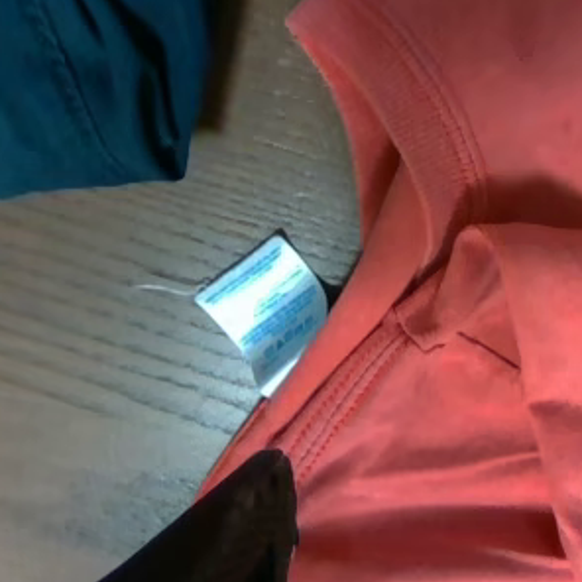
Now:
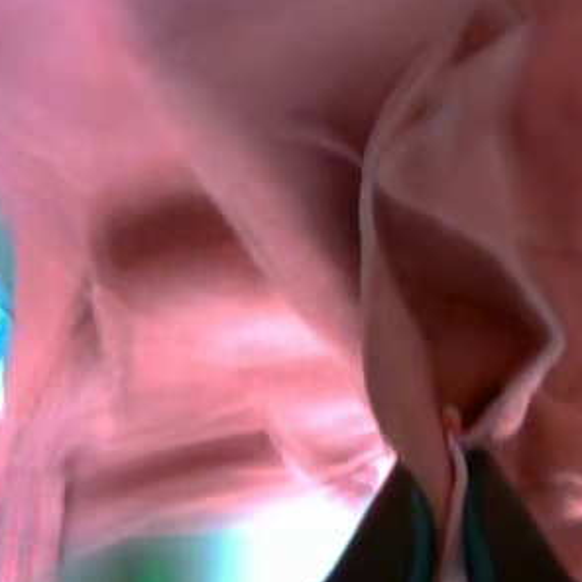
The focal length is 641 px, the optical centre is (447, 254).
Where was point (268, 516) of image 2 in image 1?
out of view
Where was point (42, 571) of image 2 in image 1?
out of view
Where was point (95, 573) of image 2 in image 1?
out of view
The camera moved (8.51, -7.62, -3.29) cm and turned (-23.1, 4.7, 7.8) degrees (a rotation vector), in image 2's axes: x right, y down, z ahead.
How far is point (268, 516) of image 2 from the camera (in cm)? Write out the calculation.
Match in image 1: out of view, so can't triangulate
Depth by eye ≈ 29.4 cm
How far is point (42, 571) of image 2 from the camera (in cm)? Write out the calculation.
Match in image 1: out of view, so can't triangulate
Depth by eye ≈ 28.1 cm
